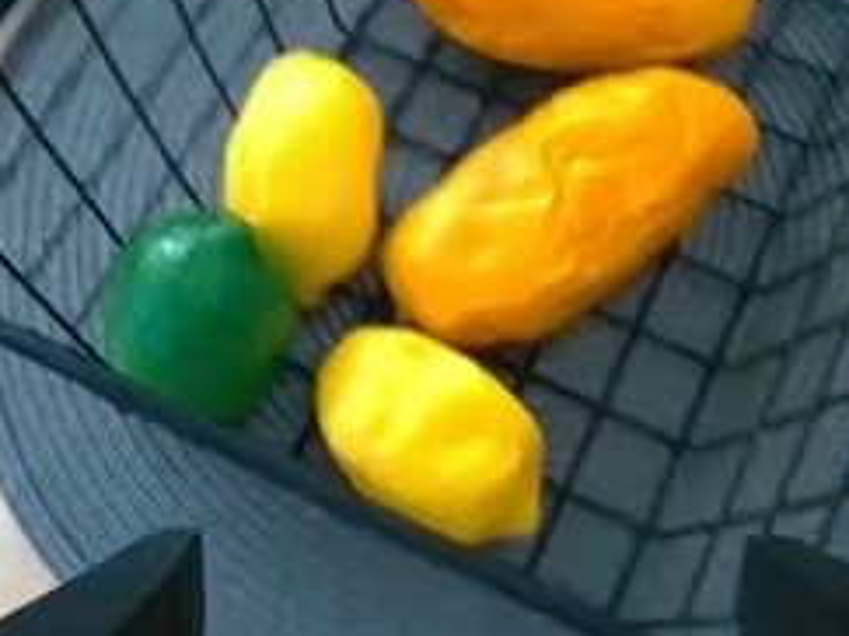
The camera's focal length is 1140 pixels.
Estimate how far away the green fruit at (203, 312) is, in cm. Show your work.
Real size ~ 5.0 cm
Edges: (118, 261), (282, 360)
Size in the image = sqrt((282 - 118)**2 + (360 - 261)**2) = 192 px
Depth = focal length * real size / size in the image = 1140 * 5.0 / 192 = 29.7 cm
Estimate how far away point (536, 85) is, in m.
0.372
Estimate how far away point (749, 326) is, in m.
0.346
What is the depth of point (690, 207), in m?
0.321
